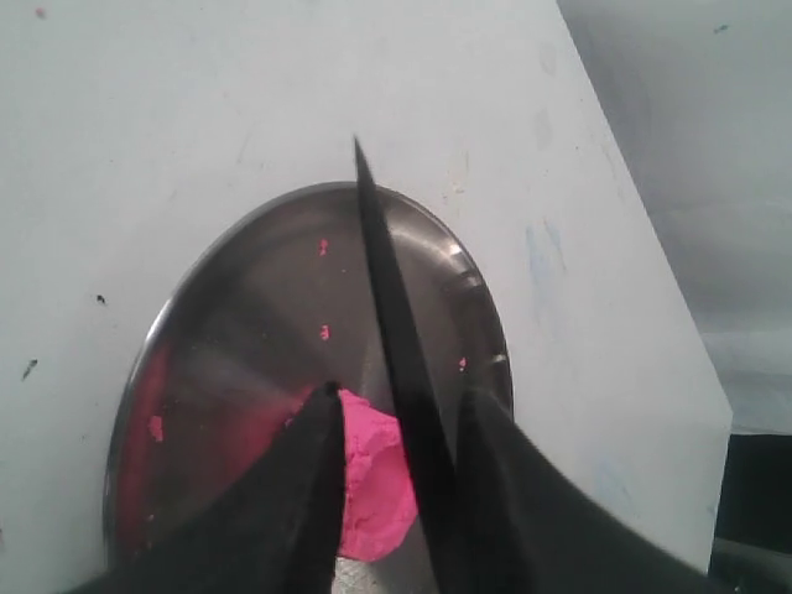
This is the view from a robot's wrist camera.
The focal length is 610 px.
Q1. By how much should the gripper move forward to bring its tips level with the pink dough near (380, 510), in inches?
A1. 4.7 inches

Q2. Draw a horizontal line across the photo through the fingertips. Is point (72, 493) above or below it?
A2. below

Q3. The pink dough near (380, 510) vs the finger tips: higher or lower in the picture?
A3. lower

